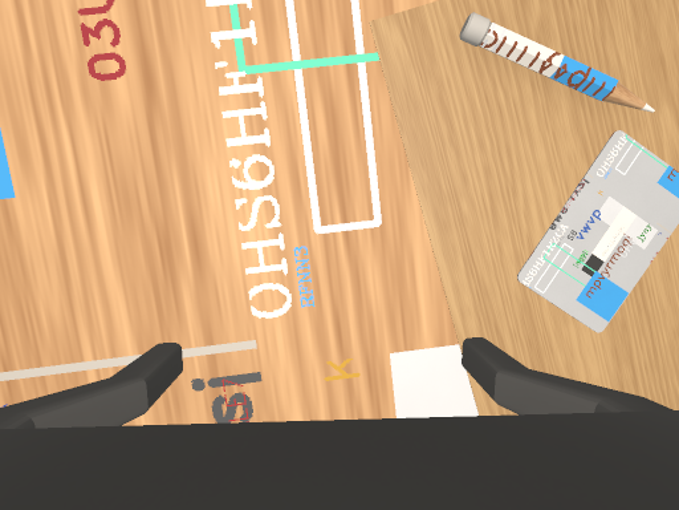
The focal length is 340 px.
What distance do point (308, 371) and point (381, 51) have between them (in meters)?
0.155

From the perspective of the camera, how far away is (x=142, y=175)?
0.508ft

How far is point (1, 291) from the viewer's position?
15.7cm

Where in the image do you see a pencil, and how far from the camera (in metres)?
(548, 63), 0.148 metres

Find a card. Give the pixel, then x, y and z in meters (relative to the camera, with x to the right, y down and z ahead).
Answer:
(606, 233), at (0.131, -0.011, 0.166)

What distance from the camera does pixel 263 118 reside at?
155 millimetres

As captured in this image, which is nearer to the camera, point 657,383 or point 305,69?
point 305,69

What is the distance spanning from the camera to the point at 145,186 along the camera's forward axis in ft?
0.510

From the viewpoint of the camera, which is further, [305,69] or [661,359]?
[661,359]

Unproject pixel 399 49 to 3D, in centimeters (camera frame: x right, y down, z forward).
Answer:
(2.8, -9.3, 15.4)

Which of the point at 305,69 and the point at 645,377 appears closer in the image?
the point at 305,69

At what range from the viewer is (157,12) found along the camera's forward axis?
148 mm

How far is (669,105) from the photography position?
162 mm

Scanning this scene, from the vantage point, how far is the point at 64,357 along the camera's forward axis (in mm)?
162

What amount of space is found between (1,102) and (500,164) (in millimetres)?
228

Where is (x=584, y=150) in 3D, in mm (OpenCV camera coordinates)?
(118, -50, 162)

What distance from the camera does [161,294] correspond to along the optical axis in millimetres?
161

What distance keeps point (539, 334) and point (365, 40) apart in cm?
16.4

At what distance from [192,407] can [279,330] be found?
0.058m
